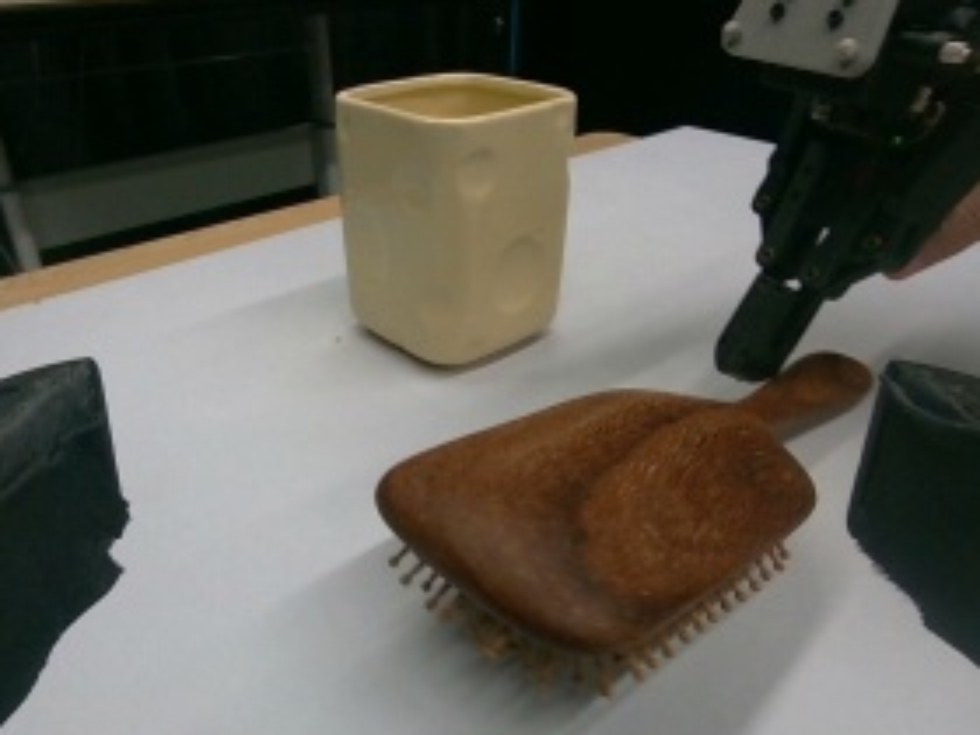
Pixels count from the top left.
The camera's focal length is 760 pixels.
For the brown wooden hairbrush to reach the cream square cup, which depth direction relative to the camera is needed: farther or closer?
Answer: Farther
Which horizontal direction in the frame leads the brown wooden hairbrush to the cream square cup?
Answer: Left
To drag the brown wooden hairbrush across to the cream square cup, does it go up or down in the image?
Answer: Up
Is the cream square cup narrower than a width of 5 centimetres? (yes/no)
Answer: No
